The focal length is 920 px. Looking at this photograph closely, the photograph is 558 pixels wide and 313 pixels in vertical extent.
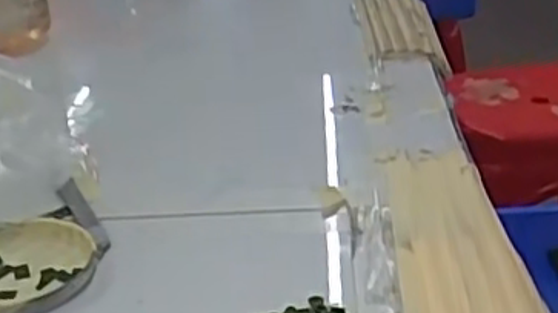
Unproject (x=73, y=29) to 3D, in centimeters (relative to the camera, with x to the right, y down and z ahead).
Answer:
(-23.6, -14.5, 104.6)

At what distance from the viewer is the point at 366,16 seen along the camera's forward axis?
0.820 m

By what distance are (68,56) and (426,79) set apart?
0.476 metres

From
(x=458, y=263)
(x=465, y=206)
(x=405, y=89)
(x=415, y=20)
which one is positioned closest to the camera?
(x=458, y=263)

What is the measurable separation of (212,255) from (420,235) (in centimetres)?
12.1

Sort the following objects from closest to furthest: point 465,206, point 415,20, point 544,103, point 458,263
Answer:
point 458,263, point 465,206, point 415,20, point 544,103

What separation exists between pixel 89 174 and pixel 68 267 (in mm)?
107

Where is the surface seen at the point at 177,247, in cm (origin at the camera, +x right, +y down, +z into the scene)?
(-5.7, 5.1, 51.5)

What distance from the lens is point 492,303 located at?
41.9cm

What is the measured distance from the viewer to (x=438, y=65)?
2.433 feet

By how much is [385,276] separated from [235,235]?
101 millimetres

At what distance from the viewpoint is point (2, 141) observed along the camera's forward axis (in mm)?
572

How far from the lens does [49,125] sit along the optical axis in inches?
23.10

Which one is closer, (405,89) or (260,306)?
(260,306)

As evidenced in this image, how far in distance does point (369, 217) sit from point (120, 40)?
1.973ft

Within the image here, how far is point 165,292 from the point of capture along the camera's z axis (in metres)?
0.528

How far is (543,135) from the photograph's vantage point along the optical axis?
1359 mm

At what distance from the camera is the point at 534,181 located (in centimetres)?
134.2

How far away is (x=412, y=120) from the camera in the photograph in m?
0.621

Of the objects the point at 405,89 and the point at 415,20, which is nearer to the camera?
the point at 405,89

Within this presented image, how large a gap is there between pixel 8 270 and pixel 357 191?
0.651 feet

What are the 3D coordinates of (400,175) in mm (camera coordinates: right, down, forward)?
(71, 11, 543)

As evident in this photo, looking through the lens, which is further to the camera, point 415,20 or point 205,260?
point 415,20
